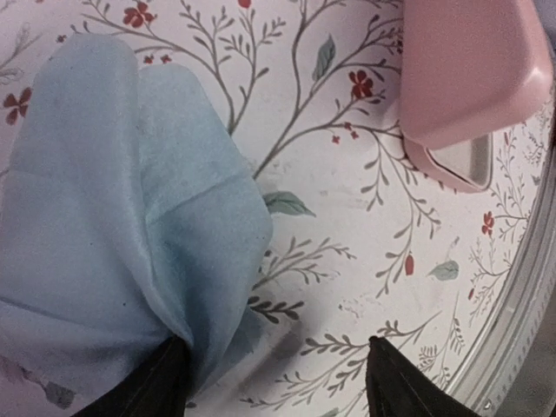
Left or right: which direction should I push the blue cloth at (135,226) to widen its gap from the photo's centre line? Left.
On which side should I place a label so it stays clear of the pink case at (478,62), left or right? Left.
